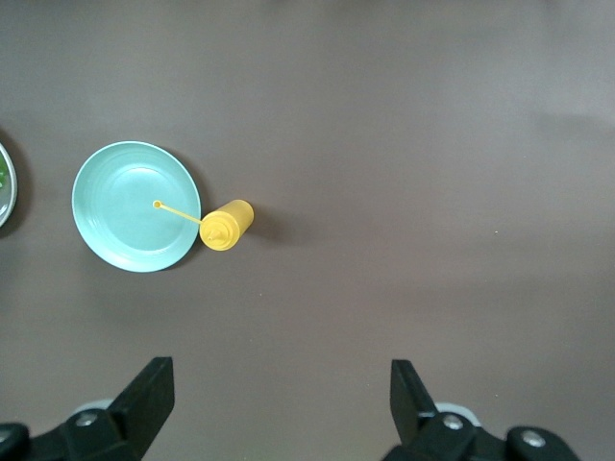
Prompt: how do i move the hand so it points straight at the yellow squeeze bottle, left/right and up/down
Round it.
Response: 3 inches left; 1 inch up

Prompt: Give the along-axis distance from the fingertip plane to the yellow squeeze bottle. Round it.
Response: 11 inches

